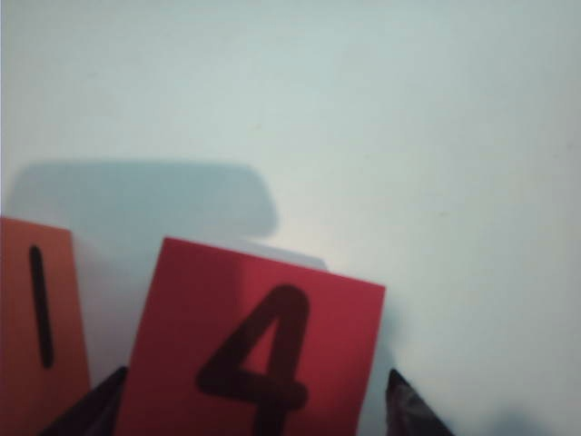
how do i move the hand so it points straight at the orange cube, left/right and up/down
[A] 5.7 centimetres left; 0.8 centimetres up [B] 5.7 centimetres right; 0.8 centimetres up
A
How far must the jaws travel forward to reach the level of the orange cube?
1.5 centimetres.
